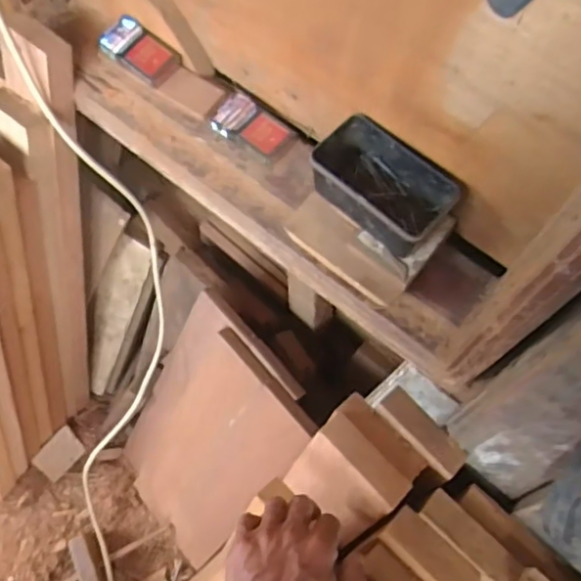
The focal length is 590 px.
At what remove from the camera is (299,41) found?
596 mm

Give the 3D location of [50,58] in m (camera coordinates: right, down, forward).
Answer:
(-0.289, -0.279, 0.712)

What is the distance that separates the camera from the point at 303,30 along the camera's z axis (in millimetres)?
579

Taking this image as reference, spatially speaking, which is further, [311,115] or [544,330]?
[311,115]

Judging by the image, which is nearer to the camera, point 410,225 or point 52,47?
point 410,225

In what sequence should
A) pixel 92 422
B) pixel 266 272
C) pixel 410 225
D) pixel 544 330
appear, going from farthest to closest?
1. pixel 92 422
2. pixel 266 272
3. pixel 410 225
4. pixel 544 330

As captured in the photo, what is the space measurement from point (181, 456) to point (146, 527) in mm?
277

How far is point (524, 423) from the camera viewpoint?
1.755 feet

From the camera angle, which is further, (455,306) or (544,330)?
(455,306)

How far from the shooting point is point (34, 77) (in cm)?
72.3

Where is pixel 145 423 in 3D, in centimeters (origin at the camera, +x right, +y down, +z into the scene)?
(-29.2, 26.6, 119.0)

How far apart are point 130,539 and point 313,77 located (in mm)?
1035

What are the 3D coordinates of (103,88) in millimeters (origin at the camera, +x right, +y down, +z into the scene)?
(-238, -257, 753)

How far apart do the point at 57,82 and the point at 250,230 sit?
30.9cm

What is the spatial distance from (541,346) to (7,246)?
0.690 metres

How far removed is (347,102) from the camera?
61.3cm

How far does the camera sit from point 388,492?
58.3 cm

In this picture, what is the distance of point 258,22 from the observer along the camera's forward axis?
0.622 m

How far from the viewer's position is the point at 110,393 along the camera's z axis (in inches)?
53.76

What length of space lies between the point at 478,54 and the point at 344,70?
0.528 feet

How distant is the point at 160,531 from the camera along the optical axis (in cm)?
123.0

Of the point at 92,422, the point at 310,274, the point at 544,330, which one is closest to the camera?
the point at 544,330

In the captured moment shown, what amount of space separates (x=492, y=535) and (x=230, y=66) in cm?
60.3
